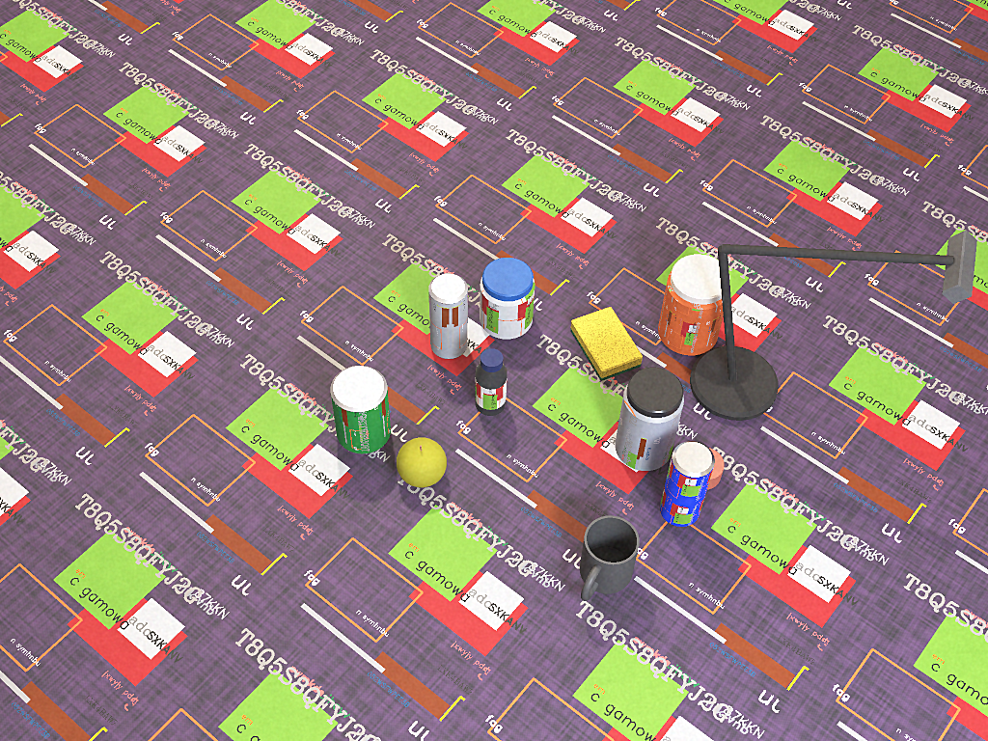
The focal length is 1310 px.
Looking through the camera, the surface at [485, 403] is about 1.8m away.
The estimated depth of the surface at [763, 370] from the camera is 1.8m.
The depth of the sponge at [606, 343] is 1.9m.
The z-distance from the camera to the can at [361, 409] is 1.7m.
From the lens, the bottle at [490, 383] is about 1.7m away.
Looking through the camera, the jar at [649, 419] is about 1.7m away.
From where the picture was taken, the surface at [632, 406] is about 1.7m away.
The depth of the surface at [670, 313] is 1.8m.
